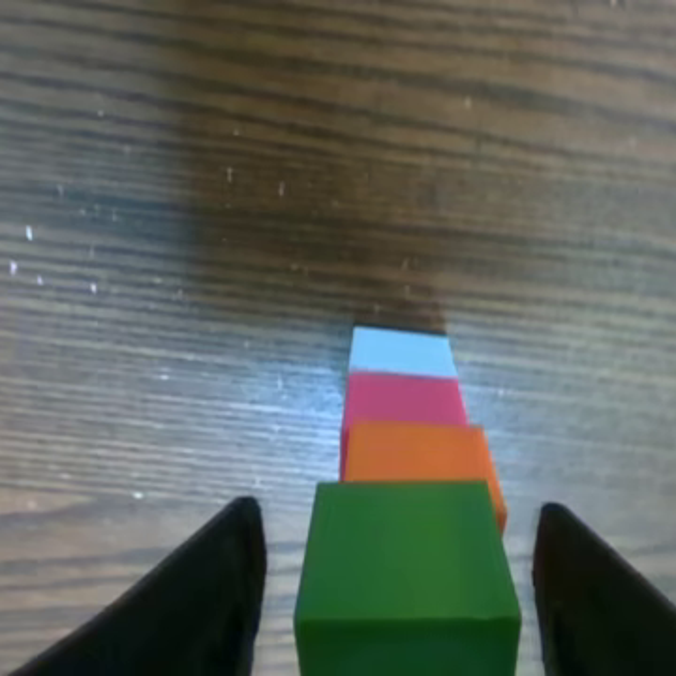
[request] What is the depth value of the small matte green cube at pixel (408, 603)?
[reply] 7.0cm
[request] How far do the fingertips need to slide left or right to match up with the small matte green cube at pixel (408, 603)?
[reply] Right 0.2cm
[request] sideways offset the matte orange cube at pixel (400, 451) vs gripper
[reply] Left 0.1cm
